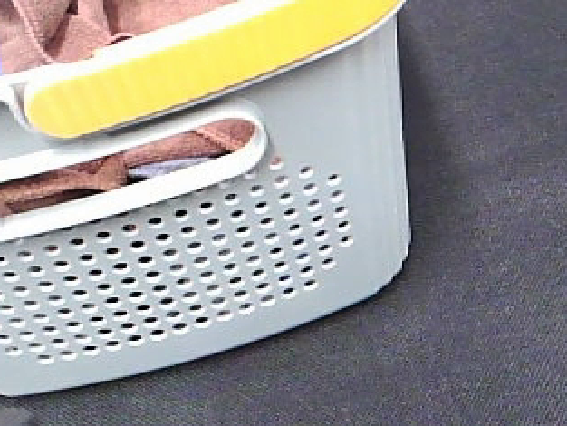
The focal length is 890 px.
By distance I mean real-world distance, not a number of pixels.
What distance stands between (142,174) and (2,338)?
10.3cm

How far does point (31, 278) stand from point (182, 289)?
0.202 feet

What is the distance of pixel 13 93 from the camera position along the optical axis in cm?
28.6

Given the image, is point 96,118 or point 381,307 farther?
point 381,307

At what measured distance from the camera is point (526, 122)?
496mm

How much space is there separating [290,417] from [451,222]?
134 millimetres

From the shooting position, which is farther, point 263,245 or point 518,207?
point 518,207

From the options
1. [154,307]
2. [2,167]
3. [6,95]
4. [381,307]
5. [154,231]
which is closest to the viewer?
[6,95]

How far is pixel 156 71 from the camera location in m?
0.289

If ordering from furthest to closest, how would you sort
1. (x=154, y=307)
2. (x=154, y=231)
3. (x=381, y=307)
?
(x=381, y=307)
(x=154, y=307)
(x=154, y=231)

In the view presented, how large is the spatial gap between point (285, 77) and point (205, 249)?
0.090 m

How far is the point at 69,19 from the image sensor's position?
43.8 centimetres

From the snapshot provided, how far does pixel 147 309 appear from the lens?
0.391m

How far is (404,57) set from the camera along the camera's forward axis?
1.803 feet

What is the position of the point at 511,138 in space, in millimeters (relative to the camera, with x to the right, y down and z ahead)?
(126, -41, 490)

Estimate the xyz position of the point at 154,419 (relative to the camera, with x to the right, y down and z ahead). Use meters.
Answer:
(-0.060, 0.096, 0.417)

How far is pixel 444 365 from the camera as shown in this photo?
1.333 ft

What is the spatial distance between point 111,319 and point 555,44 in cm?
31.2

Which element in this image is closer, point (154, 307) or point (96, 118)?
point (96, 118)

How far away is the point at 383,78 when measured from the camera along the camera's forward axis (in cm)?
34.7

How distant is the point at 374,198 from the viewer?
38.3cm

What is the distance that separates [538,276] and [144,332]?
0.621 feet

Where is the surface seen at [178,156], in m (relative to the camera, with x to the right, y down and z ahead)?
(-0.042, -0.022, 0.360)
